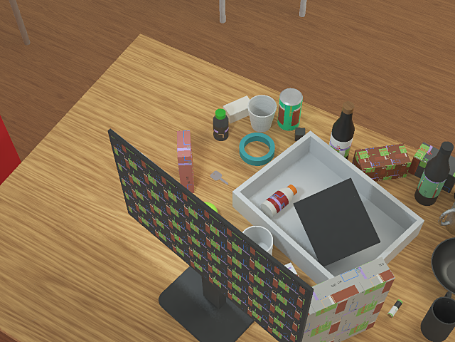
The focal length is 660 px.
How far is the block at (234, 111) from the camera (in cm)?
198.0
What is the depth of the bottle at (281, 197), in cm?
181.5
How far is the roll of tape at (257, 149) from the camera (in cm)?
192.3
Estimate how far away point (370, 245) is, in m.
1.625
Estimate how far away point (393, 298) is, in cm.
165.5
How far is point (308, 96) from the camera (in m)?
2.860
